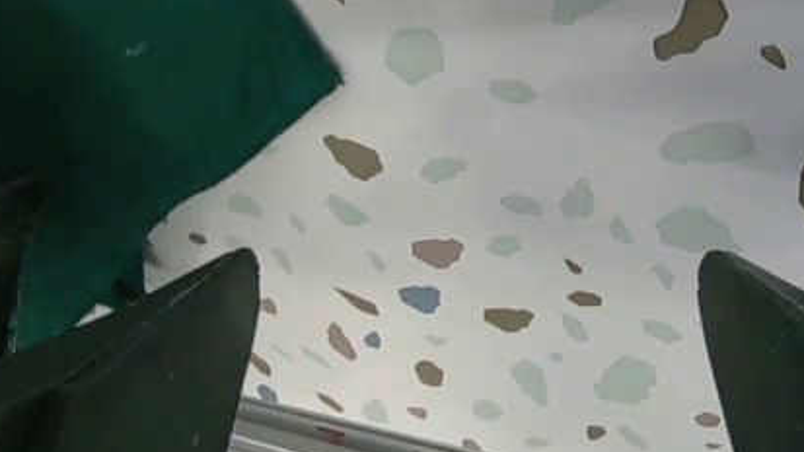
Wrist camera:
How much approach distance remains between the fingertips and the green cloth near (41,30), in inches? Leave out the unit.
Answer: 3.7
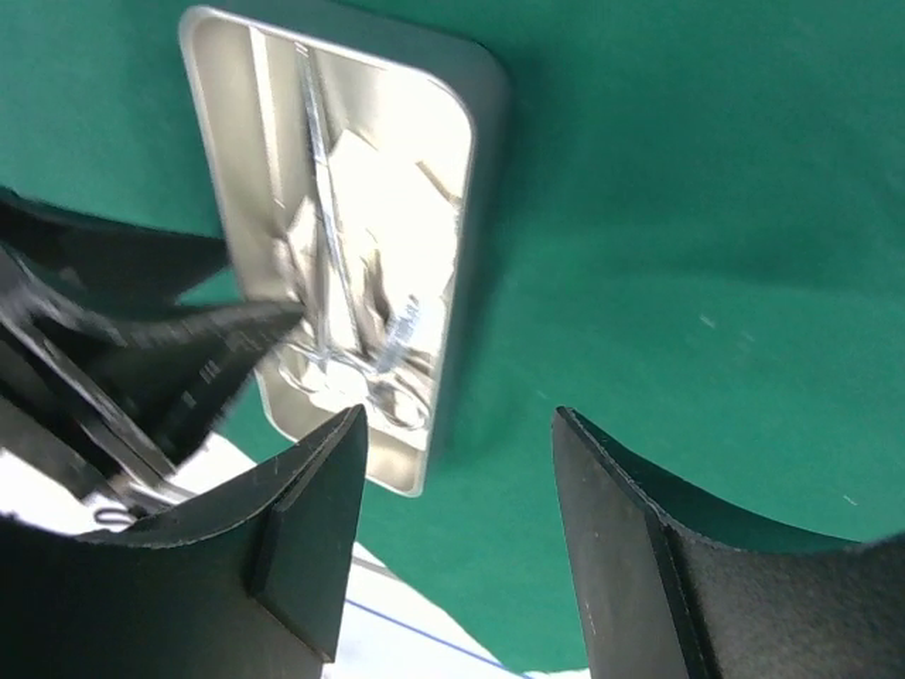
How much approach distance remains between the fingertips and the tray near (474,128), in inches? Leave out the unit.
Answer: 1.7
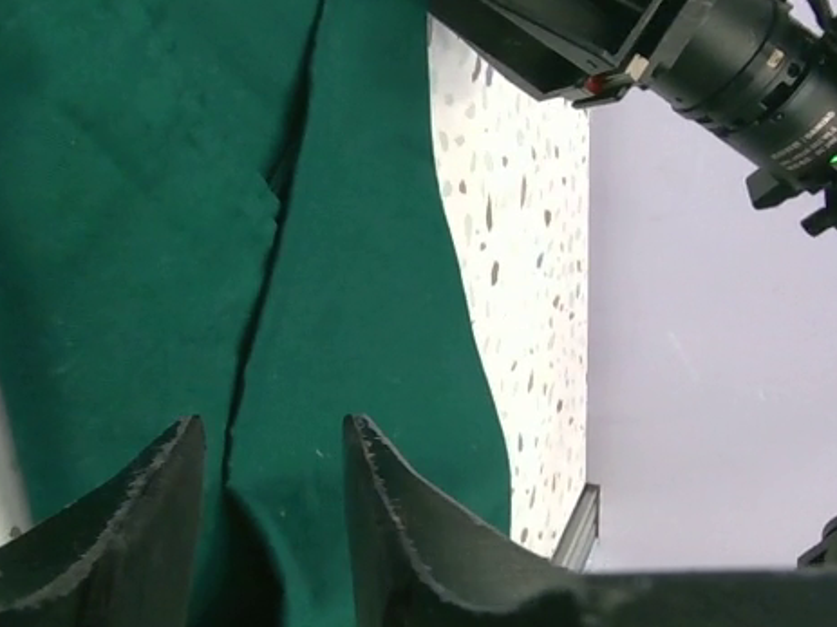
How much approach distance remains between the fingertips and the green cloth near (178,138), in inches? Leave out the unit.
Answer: 3.6
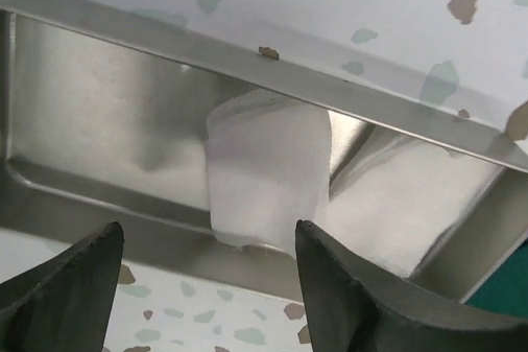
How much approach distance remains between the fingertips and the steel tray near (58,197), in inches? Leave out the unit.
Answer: 1.1
